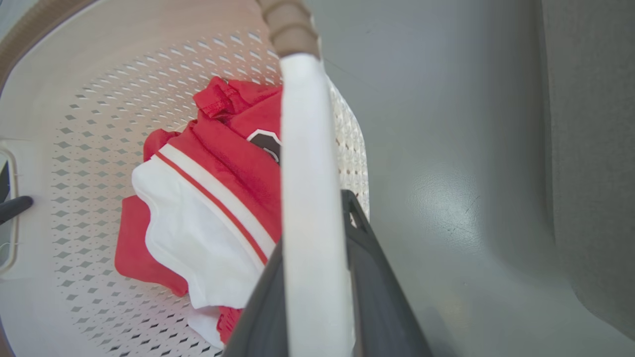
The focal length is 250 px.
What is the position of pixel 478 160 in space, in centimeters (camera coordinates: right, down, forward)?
(22.5, -2.6, 33.6)

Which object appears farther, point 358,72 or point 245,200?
point 358,72

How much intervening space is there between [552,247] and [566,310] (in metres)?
0.079

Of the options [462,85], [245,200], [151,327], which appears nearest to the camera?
[245,200]

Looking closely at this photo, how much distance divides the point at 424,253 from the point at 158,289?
32.6cm

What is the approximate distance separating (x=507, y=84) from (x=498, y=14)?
89 mm

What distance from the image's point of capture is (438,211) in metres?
0.349

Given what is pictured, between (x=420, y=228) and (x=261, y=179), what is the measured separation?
10.91 inches

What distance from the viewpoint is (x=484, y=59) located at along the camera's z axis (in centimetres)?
29.6

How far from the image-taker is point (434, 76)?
0.317m

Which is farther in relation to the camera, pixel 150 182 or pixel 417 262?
pixel 417 262

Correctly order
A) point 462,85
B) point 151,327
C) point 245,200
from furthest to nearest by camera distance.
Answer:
point 462,85 → point 151,327 → point 245,200

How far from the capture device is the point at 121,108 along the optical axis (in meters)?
0.212

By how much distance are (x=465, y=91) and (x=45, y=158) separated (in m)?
0.450

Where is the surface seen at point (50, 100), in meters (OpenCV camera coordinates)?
(-0.204, -0.060, 0.175)

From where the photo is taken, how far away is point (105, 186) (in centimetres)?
22.2

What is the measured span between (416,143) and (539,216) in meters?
0.182

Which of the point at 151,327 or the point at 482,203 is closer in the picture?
the point at 151,327

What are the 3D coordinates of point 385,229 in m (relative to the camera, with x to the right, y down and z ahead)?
(0.103, 0.076, 0.367)

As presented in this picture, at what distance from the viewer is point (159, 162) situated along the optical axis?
6.62 inches

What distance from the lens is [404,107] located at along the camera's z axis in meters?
0.342

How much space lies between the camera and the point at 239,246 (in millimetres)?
152

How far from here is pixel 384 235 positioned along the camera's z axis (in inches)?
14.46
